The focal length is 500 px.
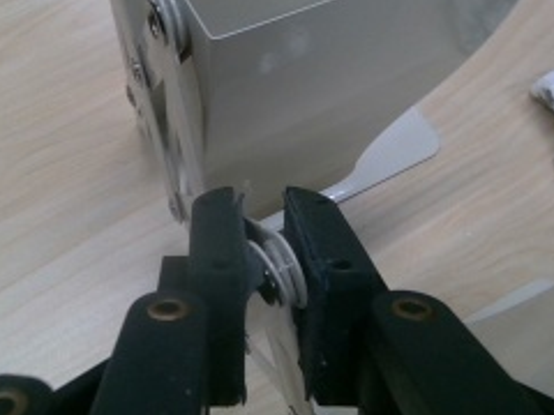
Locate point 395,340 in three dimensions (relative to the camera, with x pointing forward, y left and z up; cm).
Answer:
(7.0, -1.6, -1.8)

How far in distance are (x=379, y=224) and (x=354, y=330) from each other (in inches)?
6.90

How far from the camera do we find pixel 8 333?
0.677ft

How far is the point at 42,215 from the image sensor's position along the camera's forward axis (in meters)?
0.228

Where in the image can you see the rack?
[319,95]

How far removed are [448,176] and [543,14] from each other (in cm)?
13.3

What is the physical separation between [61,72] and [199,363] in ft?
0.790

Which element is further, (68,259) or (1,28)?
(1,28)

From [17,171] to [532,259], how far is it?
25.5cm

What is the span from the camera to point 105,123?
0.250m

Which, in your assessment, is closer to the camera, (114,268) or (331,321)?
(331,321)

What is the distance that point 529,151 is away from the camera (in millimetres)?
282

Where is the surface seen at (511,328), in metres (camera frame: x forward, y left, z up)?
(0.244, -0.105, -0.055)

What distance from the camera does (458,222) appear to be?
0.260 metres

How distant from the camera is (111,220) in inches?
9.14

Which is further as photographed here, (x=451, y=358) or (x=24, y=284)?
(x=24, y=284)

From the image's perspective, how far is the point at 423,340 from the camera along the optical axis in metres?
0.070

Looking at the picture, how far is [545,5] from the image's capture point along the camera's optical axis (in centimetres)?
32.3
